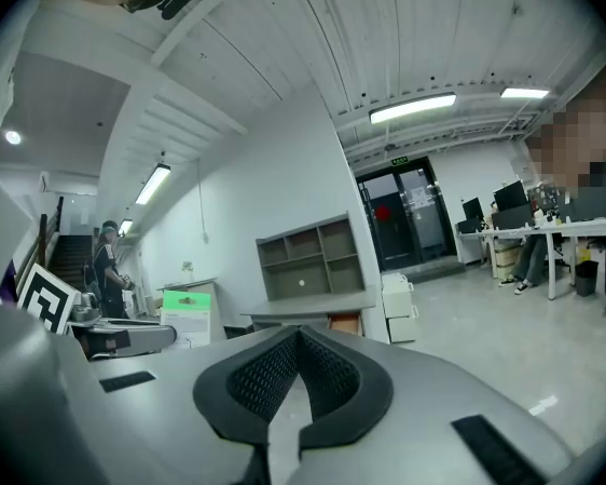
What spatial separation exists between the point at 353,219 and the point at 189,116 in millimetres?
2118

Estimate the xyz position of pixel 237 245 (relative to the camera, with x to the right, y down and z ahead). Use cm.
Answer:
(-73.2, 3.6, 175.7)

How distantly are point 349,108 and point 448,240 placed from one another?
3.29 metres

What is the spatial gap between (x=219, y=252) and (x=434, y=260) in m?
4.05

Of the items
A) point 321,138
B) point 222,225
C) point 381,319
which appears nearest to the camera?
point 381,319

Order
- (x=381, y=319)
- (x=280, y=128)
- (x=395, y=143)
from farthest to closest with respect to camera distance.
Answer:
(x=395, y=143)
(x=280, y=128)
(x=381, y=319)

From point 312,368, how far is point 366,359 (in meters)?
0.04

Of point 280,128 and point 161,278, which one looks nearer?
point 280,128

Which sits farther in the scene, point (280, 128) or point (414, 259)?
point (414, 259)

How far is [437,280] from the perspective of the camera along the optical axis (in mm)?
2649

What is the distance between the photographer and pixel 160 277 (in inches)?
106.86

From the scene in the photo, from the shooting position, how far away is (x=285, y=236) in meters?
1.39

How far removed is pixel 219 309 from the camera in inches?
75.15

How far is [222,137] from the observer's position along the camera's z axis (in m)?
1.91

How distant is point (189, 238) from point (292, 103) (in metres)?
2.28

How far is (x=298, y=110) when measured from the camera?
1459 mm

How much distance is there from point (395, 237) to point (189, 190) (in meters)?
4.10

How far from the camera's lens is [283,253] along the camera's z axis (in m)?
1.51

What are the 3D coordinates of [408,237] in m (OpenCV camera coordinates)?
(2.344, -0.123, 3.265)

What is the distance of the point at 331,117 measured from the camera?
195.3cm

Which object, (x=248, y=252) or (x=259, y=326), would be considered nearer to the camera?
(x=259, y=326)

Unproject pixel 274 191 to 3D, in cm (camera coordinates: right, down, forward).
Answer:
(-28.3, -50.2, 156.0)

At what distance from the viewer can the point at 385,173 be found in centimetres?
342.5
